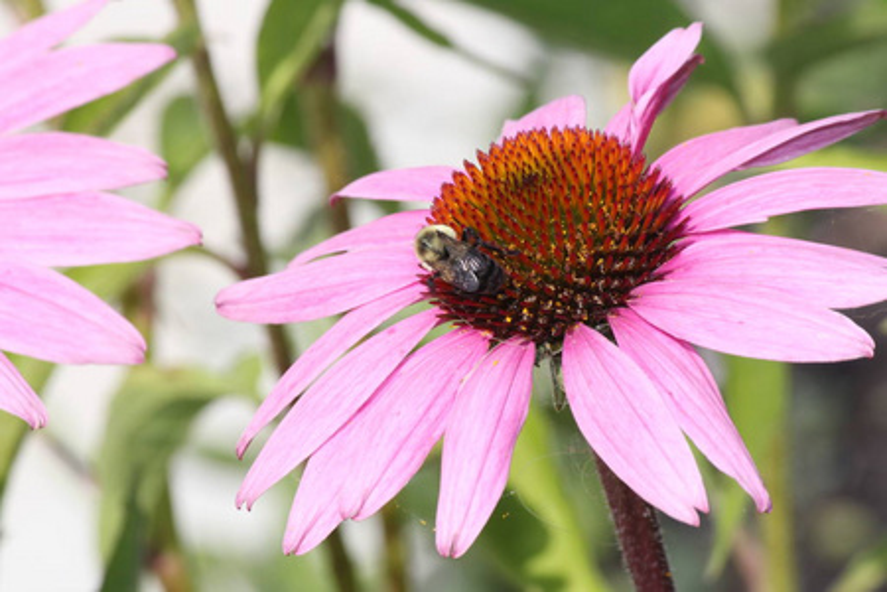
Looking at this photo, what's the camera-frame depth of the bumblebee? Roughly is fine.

Approx. 11 inches.

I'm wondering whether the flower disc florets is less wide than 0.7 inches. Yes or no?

No.

